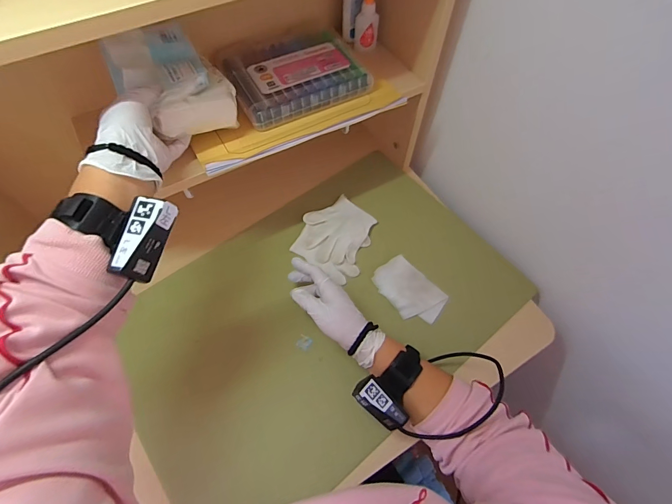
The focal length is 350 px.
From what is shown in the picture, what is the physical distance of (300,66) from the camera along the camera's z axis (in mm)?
493

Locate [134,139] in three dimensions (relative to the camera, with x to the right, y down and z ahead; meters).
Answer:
(-0.189, -0.106, 0.328)

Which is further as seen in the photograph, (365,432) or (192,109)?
(365,432)

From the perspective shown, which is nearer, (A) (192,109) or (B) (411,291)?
(A) (192,109)

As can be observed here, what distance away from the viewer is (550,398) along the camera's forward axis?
0.674m

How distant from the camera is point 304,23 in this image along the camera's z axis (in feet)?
1.807

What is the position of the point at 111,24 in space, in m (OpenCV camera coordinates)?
(-0.189, -0.192, 0.294)

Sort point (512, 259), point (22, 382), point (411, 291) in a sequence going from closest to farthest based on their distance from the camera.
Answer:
point (22, 382) < point (411, 291) < point (512, 259)

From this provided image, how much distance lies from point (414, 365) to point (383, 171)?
400 millimetres

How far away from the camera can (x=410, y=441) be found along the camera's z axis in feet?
1.490

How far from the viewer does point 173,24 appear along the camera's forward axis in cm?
42.9

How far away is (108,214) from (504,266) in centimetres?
58.4

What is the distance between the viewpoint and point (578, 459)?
2.152 ft

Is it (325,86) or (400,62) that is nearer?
(325,86)

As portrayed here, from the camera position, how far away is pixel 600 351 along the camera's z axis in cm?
56.0

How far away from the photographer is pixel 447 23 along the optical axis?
0.470 meters

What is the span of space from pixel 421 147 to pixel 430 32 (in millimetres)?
219

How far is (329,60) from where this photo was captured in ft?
1.637

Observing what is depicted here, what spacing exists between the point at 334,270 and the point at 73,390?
38.9 centimetres

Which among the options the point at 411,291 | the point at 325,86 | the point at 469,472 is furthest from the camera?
the point at 411,291

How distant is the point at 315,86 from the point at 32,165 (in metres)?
0.422

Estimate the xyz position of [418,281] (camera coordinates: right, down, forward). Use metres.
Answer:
(0.133, 0.048, 0.567)

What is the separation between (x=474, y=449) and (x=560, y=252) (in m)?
0.353
